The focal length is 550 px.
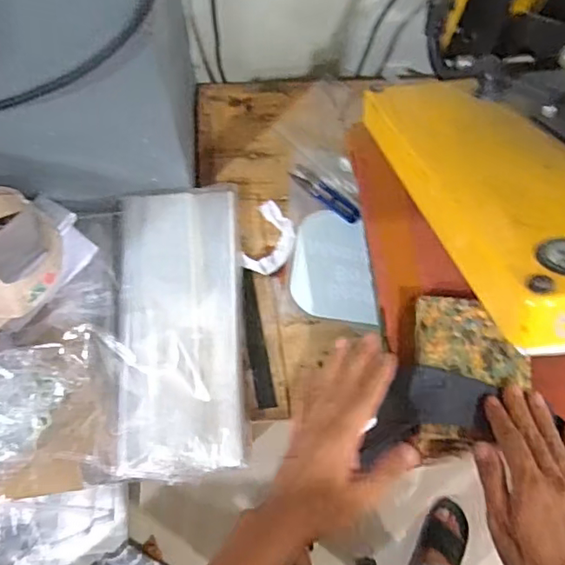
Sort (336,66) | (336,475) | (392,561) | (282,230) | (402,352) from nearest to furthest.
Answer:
(336,475), (402,352), (282,230), (336,66), (392,561)

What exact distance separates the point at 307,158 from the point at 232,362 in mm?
317

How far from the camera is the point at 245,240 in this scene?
2.446 ft

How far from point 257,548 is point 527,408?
0.274m

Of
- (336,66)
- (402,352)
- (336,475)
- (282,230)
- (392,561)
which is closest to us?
(336,475)

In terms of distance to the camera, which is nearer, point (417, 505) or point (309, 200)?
point (309, 200)

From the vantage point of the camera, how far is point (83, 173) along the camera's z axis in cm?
67.5

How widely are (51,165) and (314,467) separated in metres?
0.459

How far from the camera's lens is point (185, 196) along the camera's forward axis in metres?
0.744

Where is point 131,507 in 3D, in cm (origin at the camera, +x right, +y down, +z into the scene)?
(-35.8, 53.4, 131.8)

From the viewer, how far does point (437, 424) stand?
517mm

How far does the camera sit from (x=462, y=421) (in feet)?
1.710

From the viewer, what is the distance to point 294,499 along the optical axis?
450mm

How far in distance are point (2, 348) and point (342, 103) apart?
580 mm

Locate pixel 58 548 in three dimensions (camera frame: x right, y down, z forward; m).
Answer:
(-0.519, 0.618, 1.286)

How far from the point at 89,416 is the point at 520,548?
477 mm

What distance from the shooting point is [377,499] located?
1366mm

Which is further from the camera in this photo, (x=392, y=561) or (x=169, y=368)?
(x=392, y=561)

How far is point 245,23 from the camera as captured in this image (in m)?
0.782

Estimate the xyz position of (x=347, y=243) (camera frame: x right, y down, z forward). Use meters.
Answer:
(0.087, -0.052, 0.748)

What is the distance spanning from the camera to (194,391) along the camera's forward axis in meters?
0.644

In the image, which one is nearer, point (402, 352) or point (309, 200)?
point (402, 352)

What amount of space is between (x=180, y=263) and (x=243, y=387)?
17.7 centimetres
